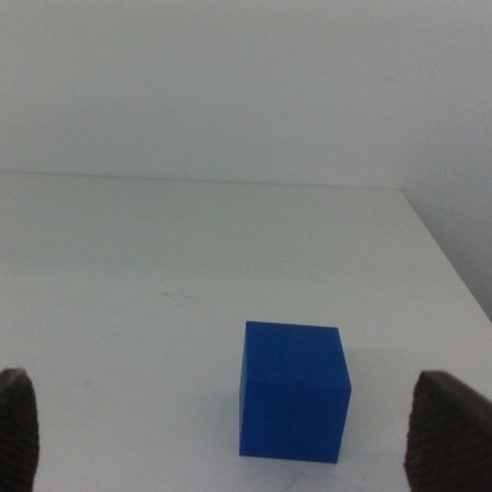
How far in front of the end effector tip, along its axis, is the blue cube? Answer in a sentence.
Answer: Looking down the gripper's axis, the fingertips are behind the blue cube by 0.146 m.
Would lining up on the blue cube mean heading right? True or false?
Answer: true
